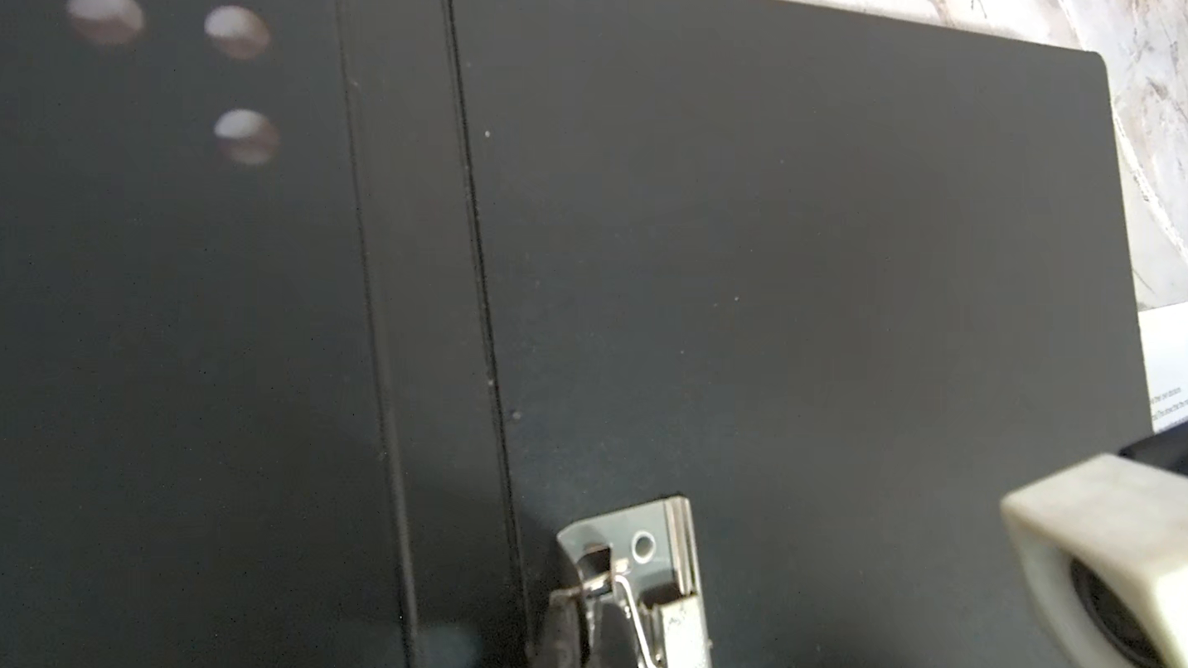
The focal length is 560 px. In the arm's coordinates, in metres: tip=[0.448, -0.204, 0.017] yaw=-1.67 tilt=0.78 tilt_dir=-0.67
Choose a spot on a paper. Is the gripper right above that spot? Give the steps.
Paper: pixel (1179, 355)
Going straight down, the gripper lands at: (572, 637)
Offset right in the picture: about 0.319 m
Offset up in the picture: about 0.066 m
Picture right, in the arm's axes = (cos(yaw), sin(yaw)) = (cos(-1.67), sin(-1.67)) = (-0.099, -0.995)
Picture up, in the arm's axes = (-sin(yaw), cos(yaw)) = (0.995, -0.099)
Move = offset right * picture right + offset up * picture up = 0.319 * (-0.099, -0.995) + 0.066 * (0.995, -0.099) = (0.034, -0.324) m
Goal = tip + move = (0.448, -0.204) + (0.034, -0.324) = (0.482, -0.528) m
Distance to move = sqrt(0.034^2 + (-0.324)^2) = 0.326 m
Lined up (within 0.02 m)? 0.326 >= 0.02, so no
